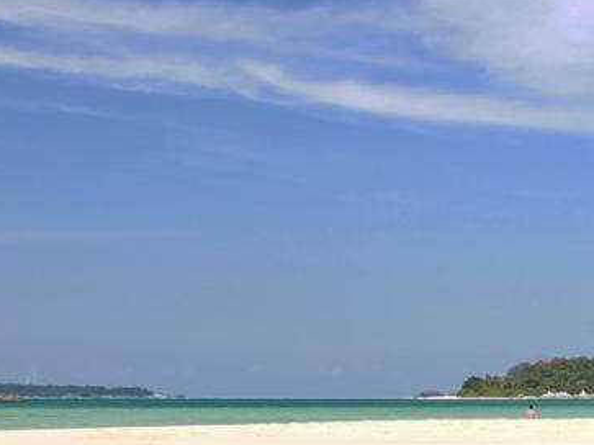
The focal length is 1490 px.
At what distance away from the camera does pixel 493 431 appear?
1777 inches

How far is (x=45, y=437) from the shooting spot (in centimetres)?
4462

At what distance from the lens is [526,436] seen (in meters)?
41.1

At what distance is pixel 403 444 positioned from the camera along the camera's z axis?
37214 mm

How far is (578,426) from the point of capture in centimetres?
5006

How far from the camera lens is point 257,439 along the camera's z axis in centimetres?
4138

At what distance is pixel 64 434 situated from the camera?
45.9 meters

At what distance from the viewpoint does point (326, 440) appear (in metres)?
39.6

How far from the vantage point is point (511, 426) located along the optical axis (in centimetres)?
4879
